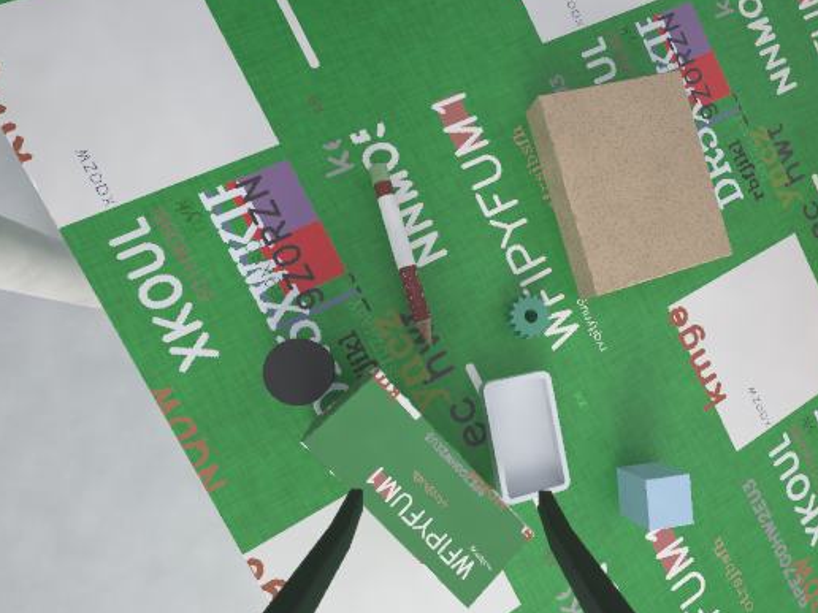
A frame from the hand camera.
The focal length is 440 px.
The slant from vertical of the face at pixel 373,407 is 90°.
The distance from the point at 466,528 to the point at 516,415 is 0.10 metres.
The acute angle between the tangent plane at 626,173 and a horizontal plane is 0°.
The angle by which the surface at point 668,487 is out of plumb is 90°.
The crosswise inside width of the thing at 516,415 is 0.04 metres.
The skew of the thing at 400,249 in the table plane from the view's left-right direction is 74°.
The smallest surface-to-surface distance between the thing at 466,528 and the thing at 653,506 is 0.09 metres.
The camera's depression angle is 80°.
